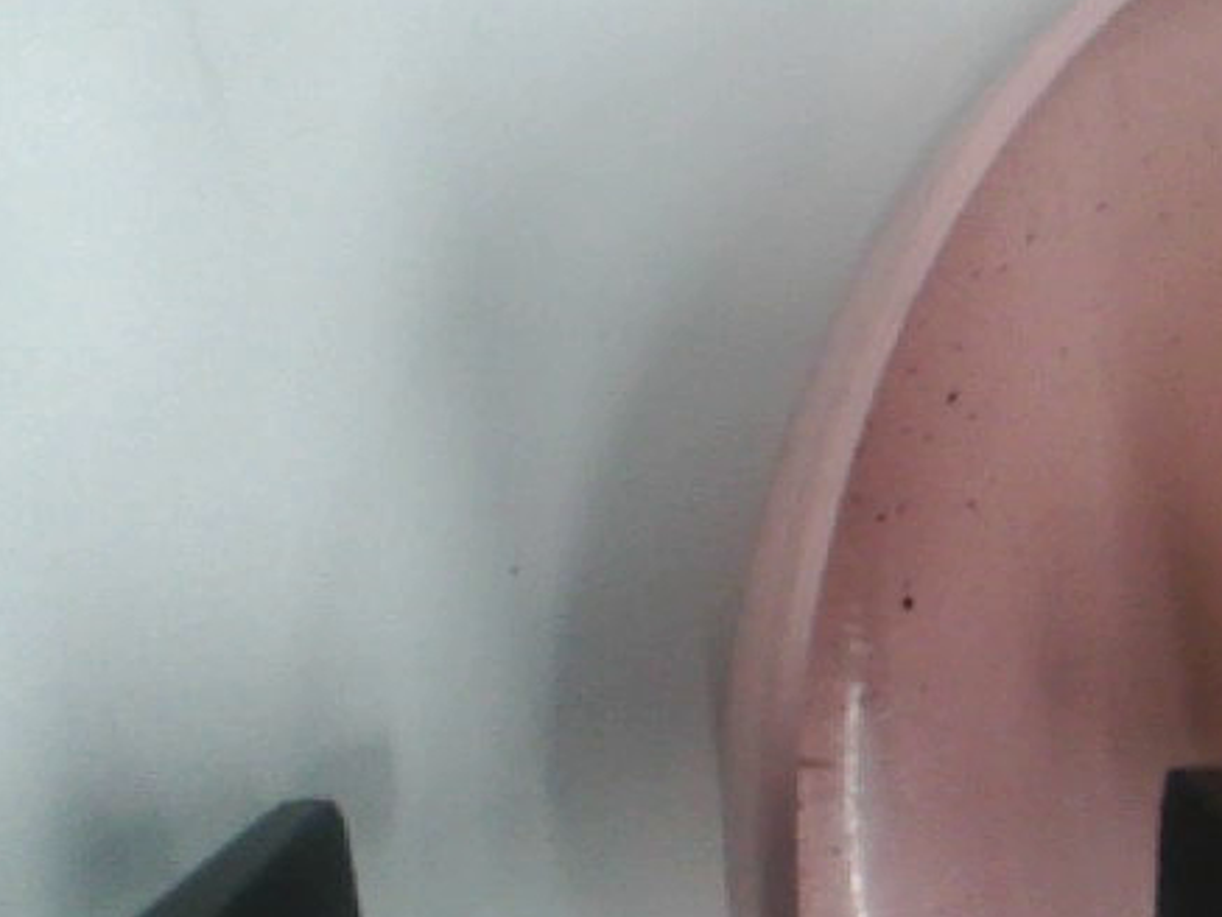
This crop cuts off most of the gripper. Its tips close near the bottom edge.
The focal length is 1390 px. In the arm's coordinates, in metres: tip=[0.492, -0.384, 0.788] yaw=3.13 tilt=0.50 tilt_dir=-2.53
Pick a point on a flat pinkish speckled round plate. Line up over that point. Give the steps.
Flat pinkish speckled round plate: at (1047, 686)
Where the gripper would land: (614, 791)
Offset right in the image ≈ 0.051 m
Offset up in the image ≈ 0.009 m
Image right, in the arm's axes = (cos(yaw), sin(yaw)) = (cos(3.13), sin(3.13)) = (-1.000, 0.012)
Image up, in the arm's axes = (-sin(yaw), cos(yaw)) = (-0.012, -1.000)
Move = offset right · image right + offset up · image up = 0.051 · (-1.000, 0.012) + 0.009 · (-0.012, -1.000) = (-0.051, -0.008) m
Goal = tip + move = (0.492, -0.384) + (-0.051, -0.008) = (0.441, -0.392) m
Length of the move = √((-0.051)² + (-0.008)²) = 0.052 m
Lined up to begin with (within 0.02 m)? 0.052 ≥ 0.02, so no
